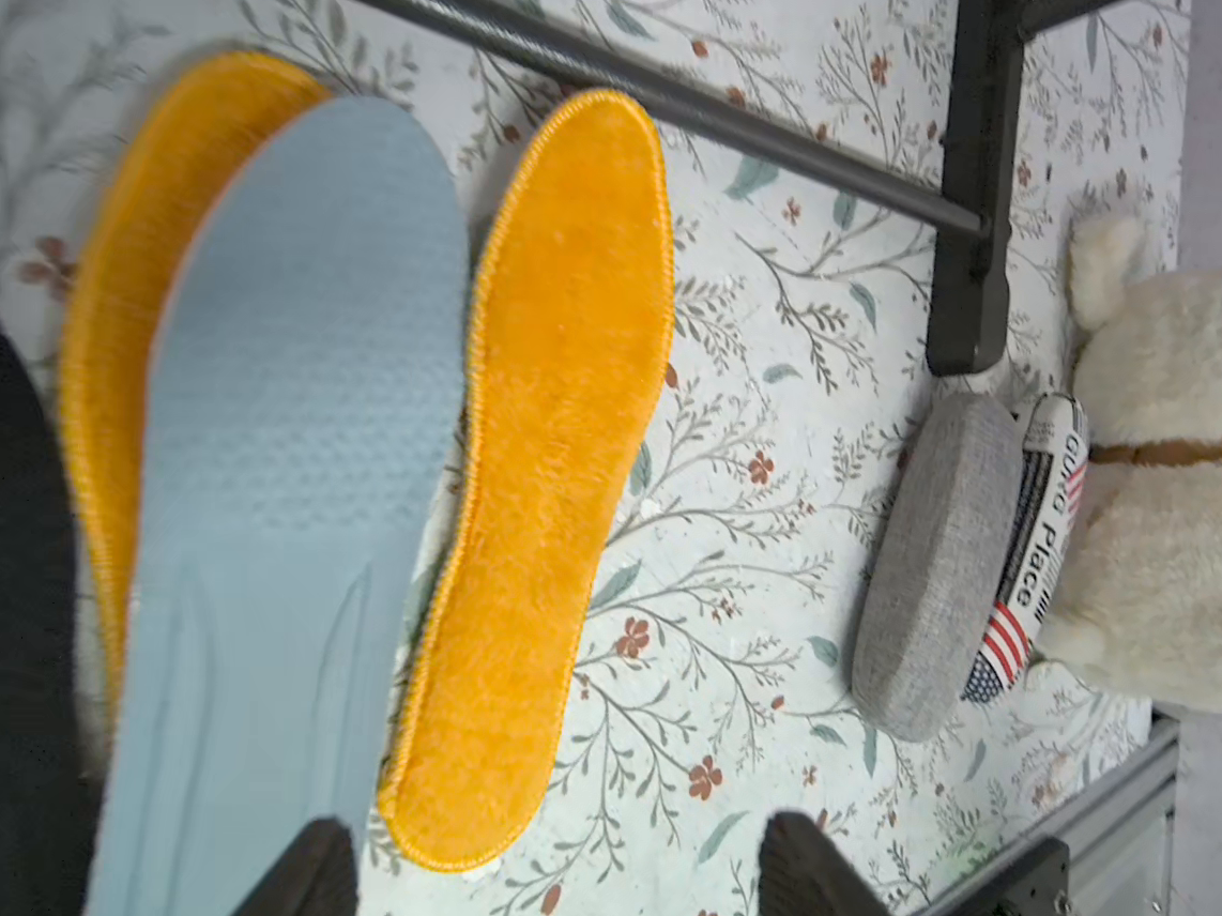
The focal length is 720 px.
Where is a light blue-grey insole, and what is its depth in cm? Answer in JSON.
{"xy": [308, 338], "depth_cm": 19.1}
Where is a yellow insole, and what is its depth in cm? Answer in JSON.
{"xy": [573, 303], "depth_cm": 23.6}
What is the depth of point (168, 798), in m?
0.172
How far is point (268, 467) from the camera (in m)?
0.185
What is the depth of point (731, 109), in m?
0.260
